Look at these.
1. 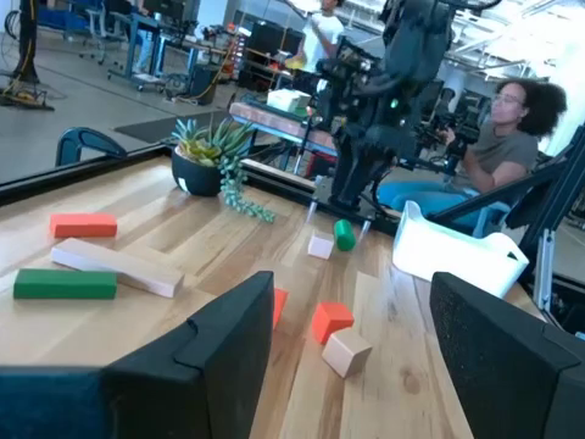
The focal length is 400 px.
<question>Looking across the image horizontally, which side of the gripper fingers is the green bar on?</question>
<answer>left</answer>
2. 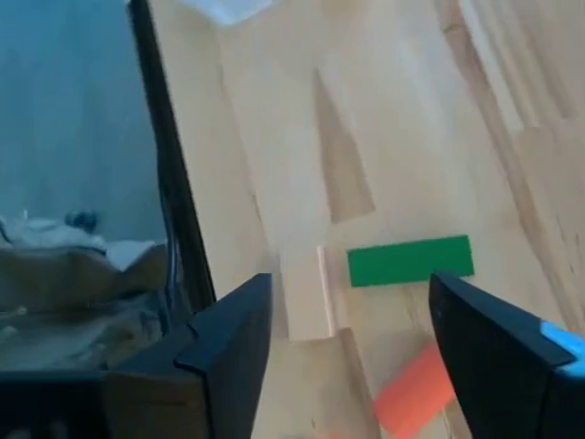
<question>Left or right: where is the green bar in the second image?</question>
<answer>right</answer>
